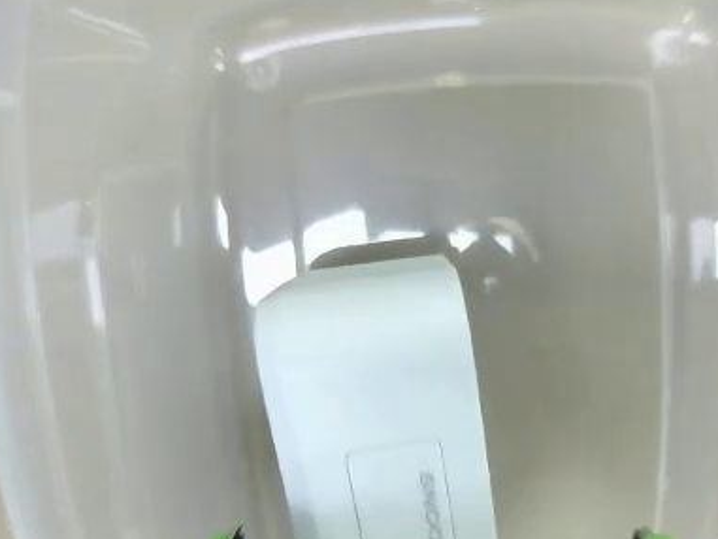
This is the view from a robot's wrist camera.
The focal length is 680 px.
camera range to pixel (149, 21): 21 cm
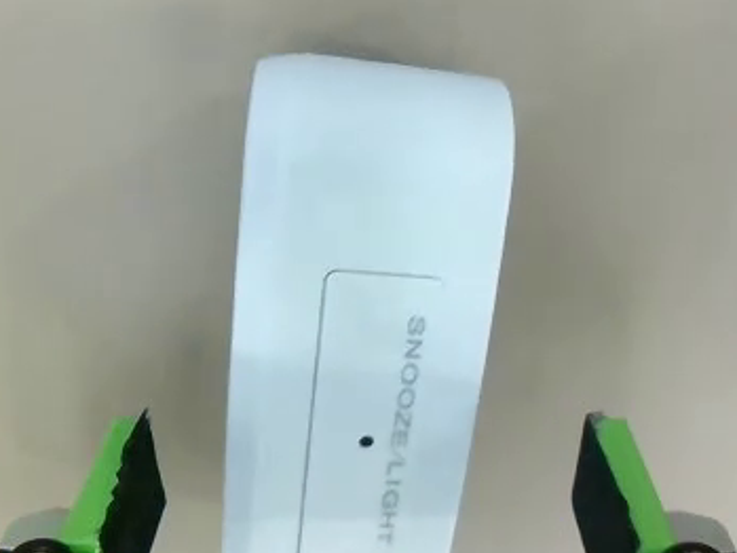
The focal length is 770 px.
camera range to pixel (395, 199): 13 cm
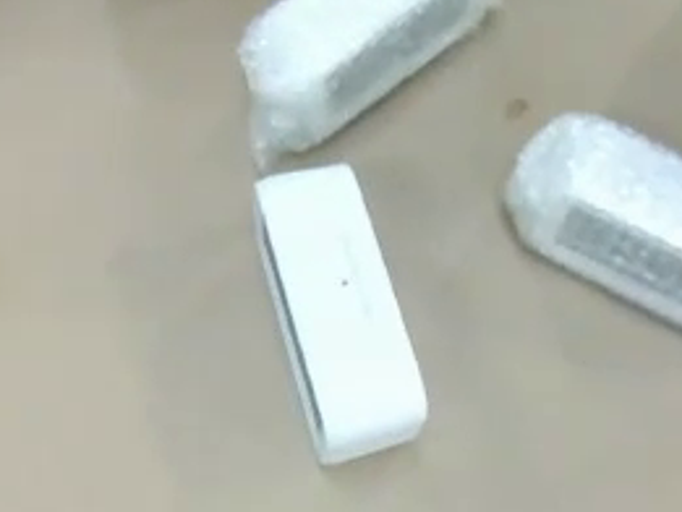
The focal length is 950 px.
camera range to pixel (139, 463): 46 cm
